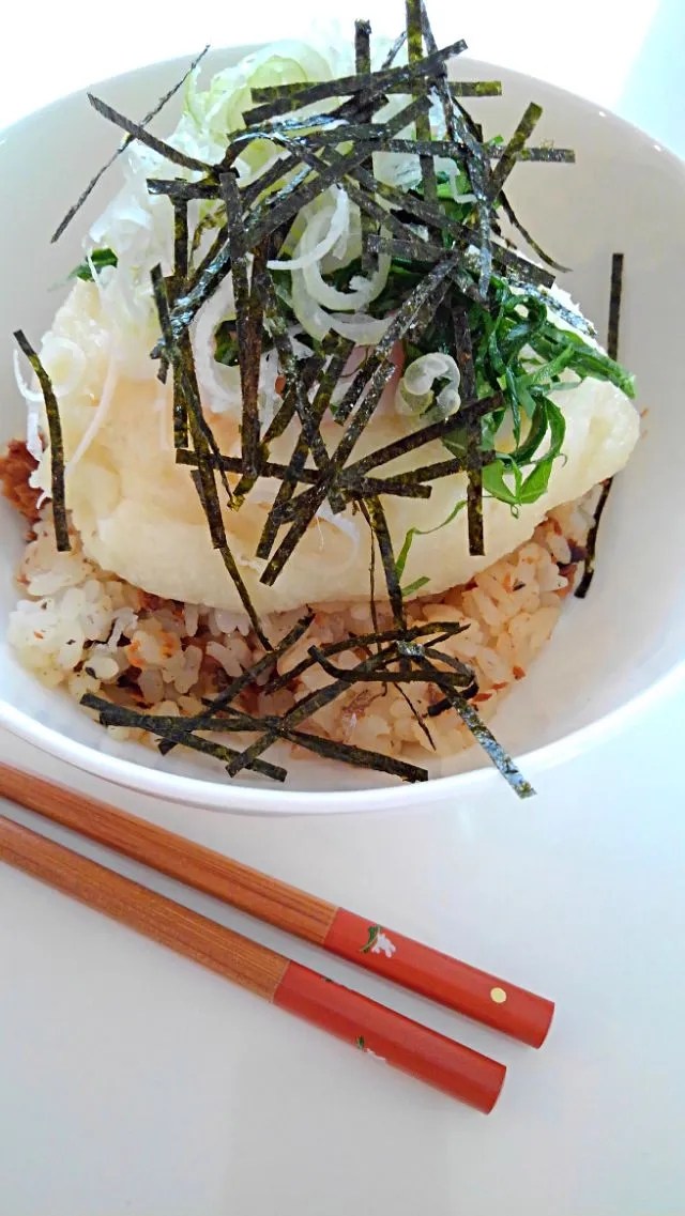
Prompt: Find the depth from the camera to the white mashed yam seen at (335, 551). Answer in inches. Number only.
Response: 8.5

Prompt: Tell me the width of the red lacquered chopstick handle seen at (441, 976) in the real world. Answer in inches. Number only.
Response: 0.3

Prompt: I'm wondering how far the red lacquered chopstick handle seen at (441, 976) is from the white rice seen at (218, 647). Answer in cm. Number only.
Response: 7.0

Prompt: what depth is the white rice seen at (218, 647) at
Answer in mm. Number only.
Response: 229

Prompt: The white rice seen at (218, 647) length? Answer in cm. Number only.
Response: 9.9

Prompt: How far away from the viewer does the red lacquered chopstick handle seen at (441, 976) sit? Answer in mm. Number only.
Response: 209

